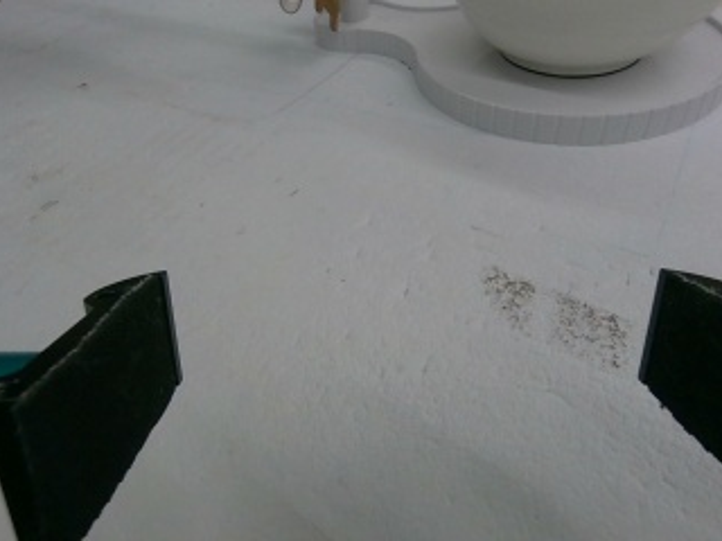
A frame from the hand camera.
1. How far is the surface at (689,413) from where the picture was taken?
3.3 inches
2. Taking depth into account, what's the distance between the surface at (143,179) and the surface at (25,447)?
8.6 inches
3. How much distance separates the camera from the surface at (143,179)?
9.8 inches
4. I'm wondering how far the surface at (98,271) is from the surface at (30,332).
1.3 inches
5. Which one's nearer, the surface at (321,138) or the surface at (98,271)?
The surface at (98,271)
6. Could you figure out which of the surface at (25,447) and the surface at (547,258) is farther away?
The surface at (547,258)
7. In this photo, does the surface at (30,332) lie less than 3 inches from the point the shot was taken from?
Nope
